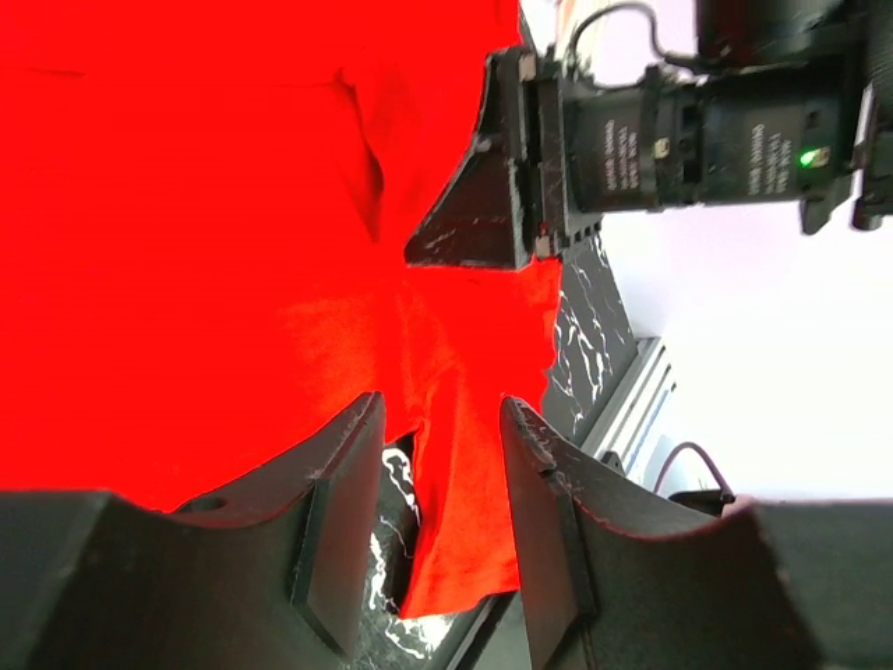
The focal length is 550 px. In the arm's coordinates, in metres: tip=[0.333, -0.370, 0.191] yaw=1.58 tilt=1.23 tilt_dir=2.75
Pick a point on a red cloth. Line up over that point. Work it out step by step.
Red cloth: pixel (221, 168)
Spot straight below the gripper: (179, 421)
Offset right in the picture ≈ 0.005 m
Offset up in the picture ≈ 0.134 m
Picture right, in the arm's axes = (cos(yaw), sin(yaw)) = (cos(1.58), sin(1.58)) = (-0.009, 1.000)
Picture up, in the arm's axes = (-sin(yaw), cos(yaw)) = (-1.000, -0.009)
Move = offset right * picture right + offset up * picture up = 0.005 * (-0.009, 1.000) + 0.134 * (-1.000, -0.009) = (-0.134, 0.004) m
New position = tip + move = (0.333, -0.370) + (-0.134, 0.004) = (0.199, -0.366) m
Distance to move = sqrt((-0.134)^2 + 0.004^2) = 0.134 m
Already lined up (within 0.02 m)? 0.134 >= 0.02, so no
